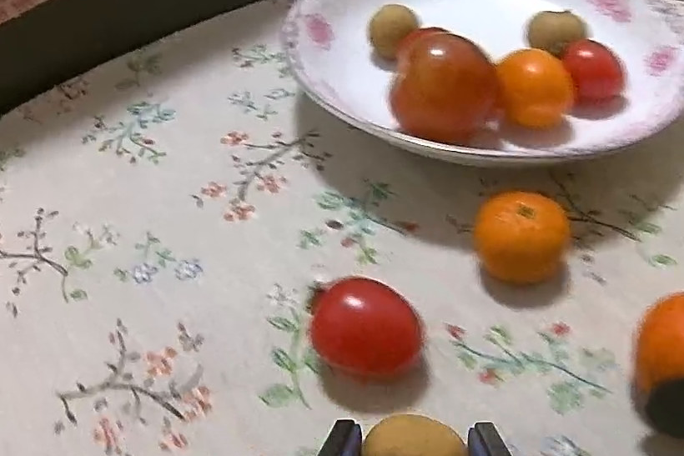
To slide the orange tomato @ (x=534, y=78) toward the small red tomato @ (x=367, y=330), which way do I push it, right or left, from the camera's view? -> left
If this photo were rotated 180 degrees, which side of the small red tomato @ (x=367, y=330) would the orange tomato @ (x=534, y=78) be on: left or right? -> left
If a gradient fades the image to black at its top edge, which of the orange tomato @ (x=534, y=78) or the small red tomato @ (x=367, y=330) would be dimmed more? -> the orange tomato
